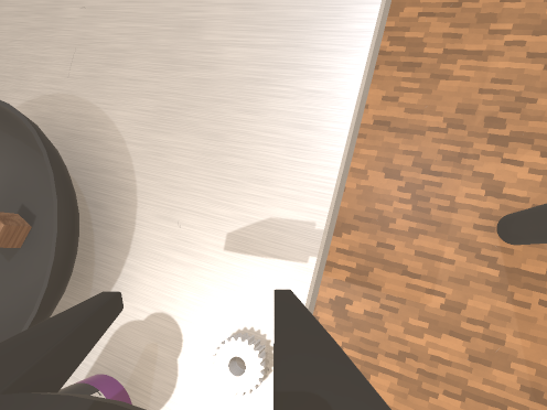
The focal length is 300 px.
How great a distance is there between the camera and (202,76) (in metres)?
0.21

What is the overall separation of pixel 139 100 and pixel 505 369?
1.06 meters

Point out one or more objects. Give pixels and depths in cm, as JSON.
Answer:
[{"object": "cube", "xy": [4, 229], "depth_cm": 22.1}, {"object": "gear", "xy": [233, 370], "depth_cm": 16.7}]

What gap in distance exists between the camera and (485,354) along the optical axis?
31.59 inches

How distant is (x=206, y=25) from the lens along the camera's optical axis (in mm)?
218

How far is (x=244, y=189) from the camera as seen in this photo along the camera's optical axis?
191 mm

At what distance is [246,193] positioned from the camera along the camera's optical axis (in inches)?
7.46

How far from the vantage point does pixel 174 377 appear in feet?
0.61

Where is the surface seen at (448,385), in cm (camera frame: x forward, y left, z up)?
(81.6, -49.7, -51.4)

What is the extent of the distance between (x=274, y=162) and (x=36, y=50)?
0.24 m

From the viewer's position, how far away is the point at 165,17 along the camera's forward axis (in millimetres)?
231

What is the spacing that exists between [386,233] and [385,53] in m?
0.59

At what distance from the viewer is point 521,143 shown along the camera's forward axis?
864 mm

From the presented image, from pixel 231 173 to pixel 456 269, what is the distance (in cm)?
89.3

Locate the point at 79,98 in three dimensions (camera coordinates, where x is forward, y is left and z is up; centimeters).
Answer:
(24.6, 15.3, 8.3)
